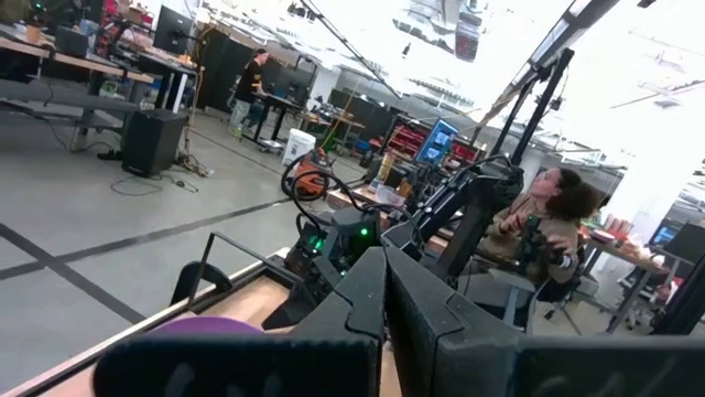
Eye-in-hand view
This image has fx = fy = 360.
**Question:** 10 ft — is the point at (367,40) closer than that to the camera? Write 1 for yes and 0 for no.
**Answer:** 0

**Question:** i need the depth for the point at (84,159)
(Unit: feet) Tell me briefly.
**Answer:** 10.2 ft.

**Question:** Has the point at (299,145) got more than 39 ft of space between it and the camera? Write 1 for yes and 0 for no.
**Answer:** 0

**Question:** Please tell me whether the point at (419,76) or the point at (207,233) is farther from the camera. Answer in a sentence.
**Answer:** I'd go with the point at (419,76).

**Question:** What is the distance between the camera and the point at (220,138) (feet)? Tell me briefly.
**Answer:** Approximately 17.7 ft.

